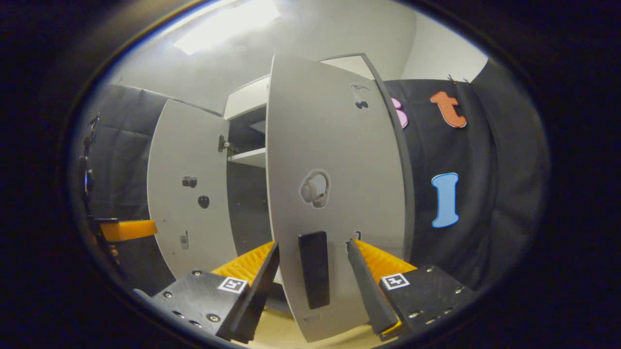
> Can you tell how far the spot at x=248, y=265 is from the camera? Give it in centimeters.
9.5 cm.
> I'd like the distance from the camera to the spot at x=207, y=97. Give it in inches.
14.6 in.
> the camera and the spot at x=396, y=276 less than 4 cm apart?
Nope.
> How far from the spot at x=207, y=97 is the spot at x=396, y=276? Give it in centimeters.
63.0 cm.
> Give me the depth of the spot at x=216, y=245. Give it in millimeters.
324 mm.
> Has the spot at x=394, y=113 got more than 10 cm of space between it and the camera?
Yep.
